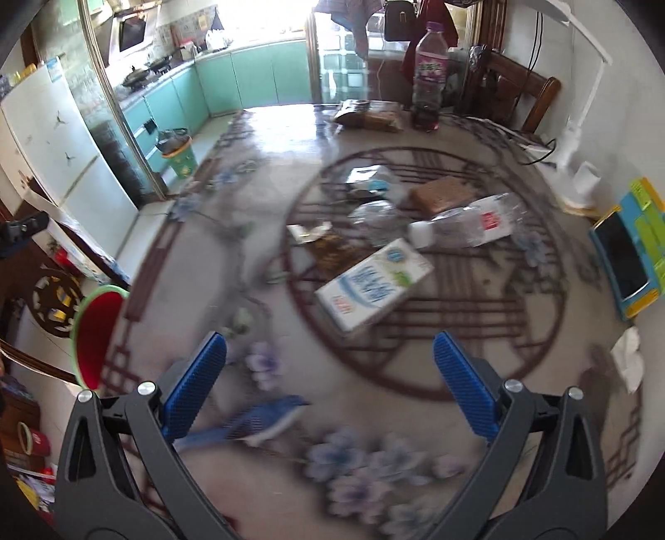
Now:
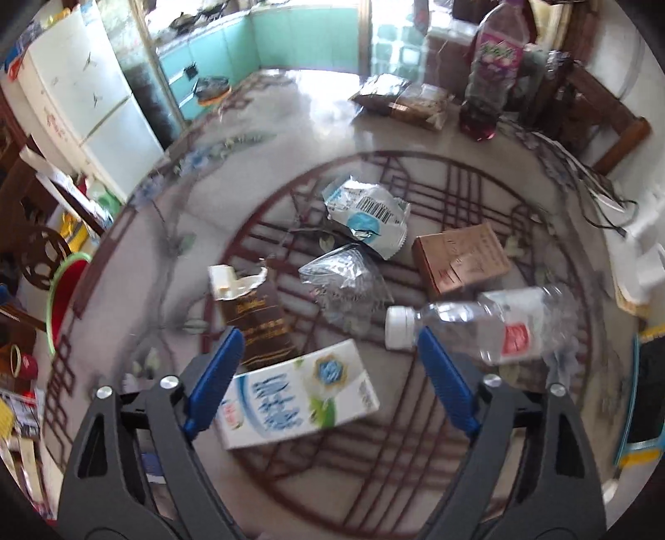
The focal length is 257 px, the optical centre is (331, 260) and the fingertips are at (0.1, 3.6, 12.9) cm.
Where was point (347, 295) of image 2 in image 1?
[383, 225]
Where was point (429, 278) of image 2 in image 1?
[426, 208]
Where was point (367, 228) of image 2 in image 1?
[382, 187]
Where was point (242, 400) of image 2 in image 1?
[348, 291]
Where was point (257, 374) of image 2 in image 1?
[352, 270]
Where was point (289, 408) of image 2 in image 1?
[381, 282]
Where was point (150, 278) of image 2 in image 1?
[219, 261]
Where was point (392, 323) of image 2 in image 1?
[416, 230]
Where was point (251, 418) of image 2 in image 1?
[358, 299]
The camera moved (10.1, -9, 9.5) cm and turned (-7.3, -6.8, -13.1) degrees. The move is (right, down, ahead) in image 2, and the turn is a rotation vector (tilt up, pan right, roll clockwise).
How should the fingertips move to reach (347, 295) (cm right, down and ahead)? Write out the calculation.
In image 1: (383, 225)
Lens distortion: small
With the camera's turn undone = (383, 225) rotated by (7.3, 6.8, 13.1) degrees = (428, 207)
Disparity in y = 207 - 295 = -88 px
Pixels from centre = 207 - 260 = -53 px
Depth = (focal length * move down - pixels from centre * move ahead) / disparity = (257 * (-9) - (-53) * 9.5) / (-88) = (-2313 - (-503.5)) / (-88) = -1809.5 / (-88) = 20.6 cm
Right of the camera = (x - centre x) * depth / focal length = (347 - 331) * 20.6 / 257 = 1.3 cm
Down from the camera = (y - centre y) * depth / focal length = (295 - 260) * 20.6 / 257 = 2.8 cm
Offset = (right, down, depth) - fingertips = (1.3, 2.8, 20.6) - (0.1, 3.6, 12.9) = (1.2, -0.8, 7.7) cm
Is that point where the fingertips would close? no
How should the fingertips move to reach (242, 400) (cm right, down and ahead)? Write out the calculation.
In image 1: (348, 291)
Lens distortion: too large to triangulate
Estimated depth ≈ 14.7 cm
Right of the camera ≈ -6.0 cm
Down from the camera ≈ 9.5 cm
Offset = (right, down, depth) - fingertips = (-6.0, 9.5, 14.7) - (0.1, 3.6, 12.9) = (-6.1, 5.9, 1.8) cm
Is that point where the fingertips would close? no
